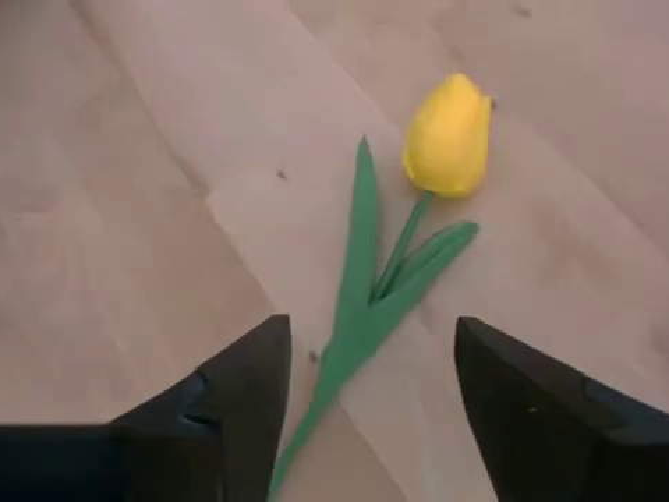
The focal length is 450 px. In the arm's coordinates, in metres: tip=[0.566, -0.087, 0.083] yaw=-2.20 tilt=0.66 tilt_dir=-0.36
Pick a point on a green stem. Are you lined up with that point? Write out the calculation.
Green stem: at (353, 328)
Spot straight below the gripper: (399, 351)
Offset right in the picture: about -0.017 m
Offset up in the picture: about 0.008 m
Picture right, in the arm's axes = (cos(yaw), sin(yaw)) = (cos(-2.20), sin(-2.20)) = (-0.589, -0.808)
Picture up, in the arm's axes = (-sin(yaw), cos(yaw)) = (0.808, -0.589)
Move = offset right * picture right + offset up * picture up = -0.017 * (-0.589, -0.808) + 0.008 * (0.808, -0.589) = (0.016, 0.009) m
Goal = tip + move = (0.566, -0.087) + (0.016, 0.009) = (0.582, -0.078) m
Distance to move = sqrt(0.016^2 + 0.009^2) = 0.018 m
Lined up (within 0.02 m)? 0.018 < 0.02, so yes
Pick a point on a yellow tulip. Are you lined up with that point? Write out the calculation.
Yellow tulip: at (449, 135)
Spot straight below the gripper: (399, 351)
Offset right in the picture: about 0.024 m
Offset up in the picture: about 0.079 m
Picture right, in the arm's axes = (cos(yaw), sin(yaw)) = (cos(-2.20), sin(-2.20)) = (-0.589, -0.808)
Picture up, in the arm's axes = (-sin(yaw), cos(yaw)) = (0.808, -0.589)
Move = offset right * picture right + offset up * picture up = 0.024 * (-0.589, -0.808) + 0.079 * (0.808, -0.589) = (0.050, -0.066) m
Goal = tip + move = (0.566, -0.087) + (0.050, -0.066) = (0.616, -0.153) m
Distance to move = sqrt(0.050^2 + (-0.066)^2) = 0.083 m
Lined up (within 0.02 m)? 0.083 >= 0.02, so no
